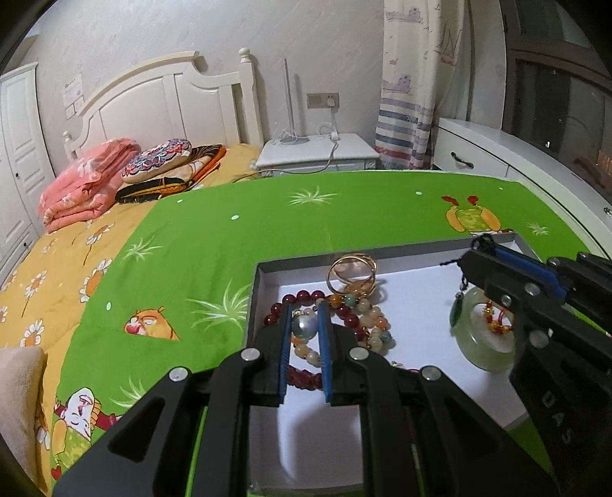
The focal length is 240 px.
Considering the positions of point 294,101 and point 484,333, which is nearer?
point 484,333

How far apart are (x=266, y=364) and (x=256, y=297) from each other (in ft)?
0.320

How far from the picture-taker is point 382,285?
0.201 meters

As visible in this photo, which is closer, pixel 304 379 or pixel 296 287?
pixel 304 379

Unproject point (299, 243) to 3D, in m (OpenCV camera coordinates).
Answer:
(-0.006, -0.009, 0.258)

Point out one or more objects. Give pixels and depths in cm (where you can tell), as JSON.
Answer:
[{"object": "green cloth", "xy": [237, 244], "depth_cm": 26.7}, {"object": "white nightstand", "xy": [317, 148], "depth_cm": 101.2}, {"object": "small green pendant", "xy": [456, 313], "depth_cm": 15.1}, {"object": "dark red bead bracelet", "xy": [306, 296]}, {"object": "shallow white tray", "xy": [263, 277], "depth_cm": 19.5}, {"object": "jade bangle", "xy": [485, 344]}]

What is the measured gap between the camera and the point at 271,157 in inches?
38.67

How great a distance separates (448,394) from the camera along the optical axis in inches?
2.11

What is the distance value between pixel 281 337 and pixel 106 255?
2.571ft

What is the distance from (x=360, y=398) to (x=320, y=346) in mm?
31

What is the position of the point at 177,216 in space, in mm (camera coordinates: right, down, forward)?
(-204, -55, 334)

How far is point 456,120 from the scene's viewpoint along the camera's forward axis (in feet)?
2.177

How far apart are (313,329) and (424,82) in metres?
0.923

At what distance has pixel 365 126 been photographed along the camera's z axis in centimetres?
119.5

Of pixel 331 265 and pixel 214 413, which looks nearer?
pixel 214 413

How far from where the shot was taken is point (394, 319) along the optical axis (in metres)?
0.174

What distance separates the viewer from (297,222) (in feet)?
0.955

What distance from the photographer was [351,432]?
114 mm
